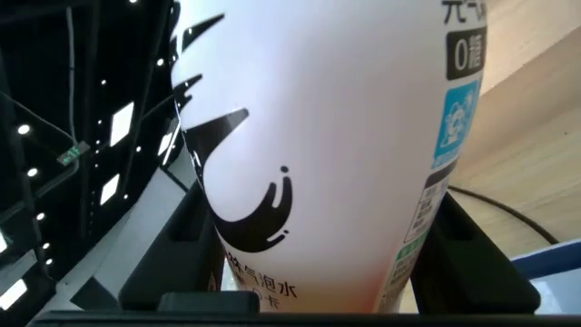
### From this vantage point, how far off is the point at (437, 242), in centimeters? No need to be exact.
roughly 8 centimeters

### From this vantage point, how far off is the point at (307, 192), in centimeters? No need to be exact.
roughly 6 centimeters

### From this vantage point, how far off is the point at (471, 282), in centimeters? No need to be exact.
roughly 7 centimeters

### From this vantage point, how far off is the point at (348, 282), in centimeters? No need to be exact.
roughly 7 centimeters

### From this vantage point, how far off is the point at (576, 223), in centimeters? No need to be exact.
roughly 21 centimeters

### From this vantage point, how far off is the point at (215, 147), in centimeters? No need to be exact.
roughly 6 centimeters

